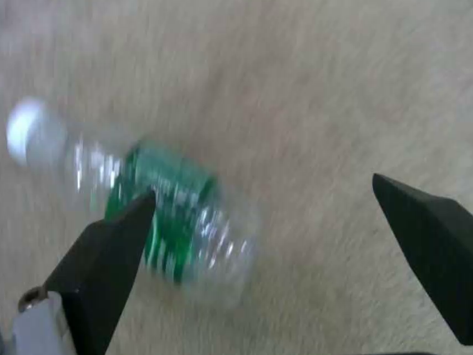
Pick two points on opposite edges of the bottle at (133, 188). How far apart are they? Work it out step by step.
Real span ≈ 21.3 cm
Edges: (15, 107), (250, 269)
Span in the image = √((250 − 15)² + (269 − 107)²) = 285 px
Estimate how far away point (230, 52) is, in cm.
24.9
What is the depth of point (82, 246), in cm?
8.6
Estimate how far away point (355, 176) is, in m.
0.238
